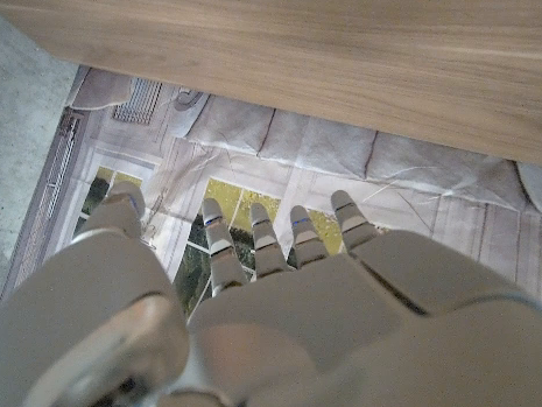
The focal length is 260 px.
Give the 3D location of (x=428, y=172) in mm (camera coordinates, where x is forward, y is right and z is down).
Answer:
(415, 224, -42)

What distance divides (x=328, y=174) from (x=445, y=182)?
0.519 feet

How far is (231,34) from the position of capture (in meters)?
0.36

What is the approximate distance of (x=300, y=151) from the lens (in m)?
0.47

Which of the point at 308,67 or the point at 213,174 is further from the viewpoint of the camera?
the point at 213,174

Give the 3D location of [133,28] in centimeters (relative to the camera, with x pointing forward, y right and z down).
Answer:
(43.2, -24.2, -28.2)

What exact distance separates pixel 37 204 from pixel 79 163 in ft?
0.55

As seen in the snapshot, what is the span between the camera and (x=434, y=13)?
254 millimetres

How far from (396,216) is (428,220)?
37 mm

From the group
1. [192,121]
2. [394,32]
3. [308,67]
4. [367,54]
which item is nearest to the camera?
[394,32]

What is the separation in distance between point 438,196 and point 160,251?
1.559ft

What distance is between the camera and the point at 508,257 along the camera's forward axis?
0.36 meters

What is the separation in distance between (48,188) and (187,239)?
494 mm

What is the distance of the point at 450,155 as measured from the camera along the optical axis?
0.42m

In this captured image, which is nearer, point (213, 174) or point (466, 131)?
point (466, 131)

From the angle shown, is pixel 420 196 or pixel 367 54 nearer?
pixel 367 54

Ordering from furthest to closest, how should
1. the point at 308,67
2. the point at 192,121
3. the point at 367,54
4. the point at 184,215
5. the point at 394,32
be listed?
the point at 192,121, the point at 184,215, the point at 308,67, the point at 367,54, the point at 394,32

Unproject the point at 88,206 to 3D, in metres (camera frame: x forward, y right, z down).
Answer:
(0.610, -0.473, 0.008)

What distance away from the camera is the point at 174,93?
1.975 ft

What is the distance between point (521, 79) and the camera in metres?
0.29

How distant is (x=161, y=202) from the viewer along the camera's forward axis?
1.772 ft

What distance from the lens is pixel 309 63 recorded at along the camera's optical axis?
0.36m

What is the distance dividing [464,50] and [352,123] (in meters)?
0.18
